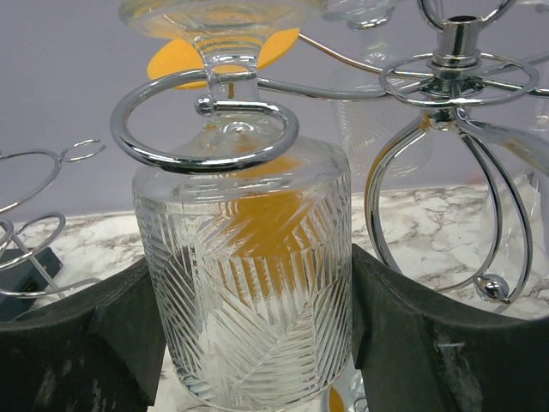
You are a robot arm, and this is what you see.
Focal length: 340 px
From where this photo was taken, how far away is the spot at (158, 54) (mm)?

About 164 mm.

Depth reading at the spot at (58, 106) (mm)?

About 560 mm.

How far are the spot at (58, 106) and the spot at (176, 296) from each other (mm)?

About 609 mm.

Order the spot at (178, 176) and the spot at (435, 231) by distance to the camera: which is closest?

The spot at (178, 176).

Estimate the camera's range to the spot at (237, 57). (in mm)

About 96 mm.

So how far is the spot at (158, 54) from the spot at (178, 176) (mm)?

About 106 mm.

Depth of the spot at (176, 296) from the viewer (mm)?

About 95 mm.

